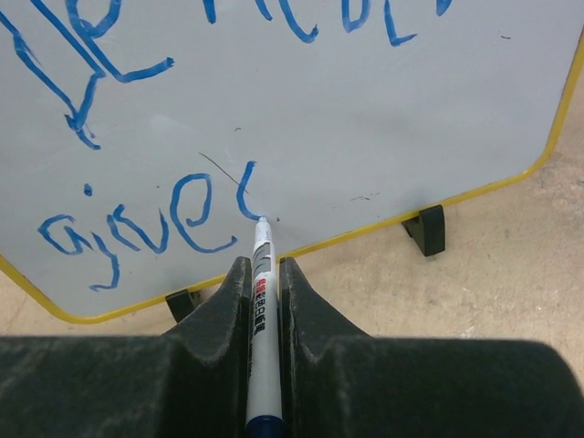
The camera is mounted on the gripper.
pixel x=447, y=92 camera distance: 17.4 centimeters
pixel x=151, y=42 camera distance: 13.4 centimeters
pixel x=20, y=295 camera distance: 25.9 centimeters
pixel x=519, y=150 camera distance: 20.5 centimeters
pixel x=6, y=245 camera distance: 17.7 centimeters
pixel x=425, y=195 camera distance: 21.5 centimeters
